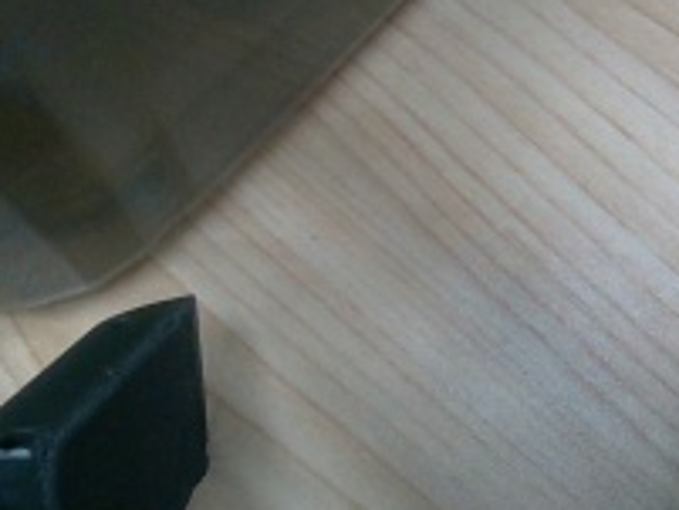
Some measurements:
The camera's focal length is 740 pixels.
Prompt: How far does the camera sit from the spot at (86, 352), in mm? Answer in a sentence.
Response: The spot at (86, 352) appears at a camera distance of 78 mm.

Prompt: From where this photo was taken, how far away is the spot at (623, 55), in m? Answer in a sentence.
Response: The spot at (623, 55) has a depth from the camera of 0.14 m.

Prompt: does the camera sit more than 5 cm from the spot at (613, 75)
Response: Yes.

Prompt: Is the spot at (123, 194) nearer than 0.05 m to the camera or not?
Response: No.

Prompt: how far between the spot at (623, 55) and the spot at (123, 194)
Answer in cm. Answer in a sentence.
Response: The distance separating the spot at (623, 55) and the spot at (123, 194) is roughly 9 cm.

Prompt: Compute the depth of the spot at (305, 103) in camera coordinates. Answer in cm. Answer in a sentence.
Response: From the lens, the spot at (305, 103) is about 14 cm away.

